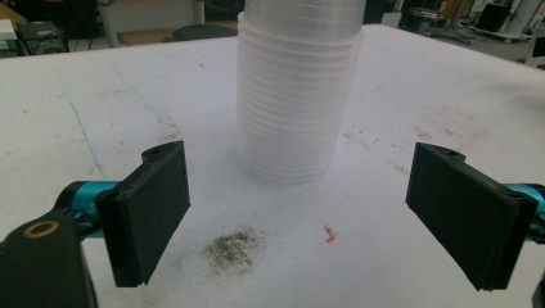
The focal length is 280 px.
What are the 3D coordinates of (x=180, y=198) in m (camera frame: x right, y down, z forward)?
(-0.032, 0.015, 0.098)

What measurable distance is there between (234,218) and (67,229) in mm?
104

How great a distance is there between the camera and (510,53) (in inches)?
119.77

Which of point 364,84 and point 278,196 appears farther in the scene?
point 364,84

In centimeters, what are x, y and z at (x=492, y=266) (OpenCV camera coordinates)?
(5.5, 2.8, 6.9)

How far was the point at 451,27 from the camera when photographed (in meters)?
3.533

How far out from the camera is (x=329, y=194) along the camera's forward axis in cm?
18.3

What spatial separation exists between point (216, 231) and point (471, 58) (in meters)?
0.577

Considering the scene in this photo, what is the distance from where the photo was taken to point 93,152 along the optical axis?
0.632 ft

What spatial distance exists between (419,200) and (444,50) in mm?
562

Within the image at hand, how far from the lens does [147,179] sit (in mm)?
75

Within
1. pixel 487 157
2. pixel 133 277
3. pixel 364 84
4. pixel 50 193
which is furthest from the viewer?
pixel 364 84

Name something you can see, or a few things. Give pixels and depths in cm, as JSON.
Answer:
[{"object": "small orange fleck", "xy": [330, 234], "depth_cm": 15.8}]

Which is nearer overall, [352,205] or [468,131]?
[352,205]

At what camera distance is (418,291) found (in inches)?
5.33

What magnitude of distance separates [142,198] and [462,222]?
8.9cm

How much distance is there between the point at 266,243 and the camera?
0.148 metres

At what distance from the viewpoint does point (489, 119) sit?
12.05 inches
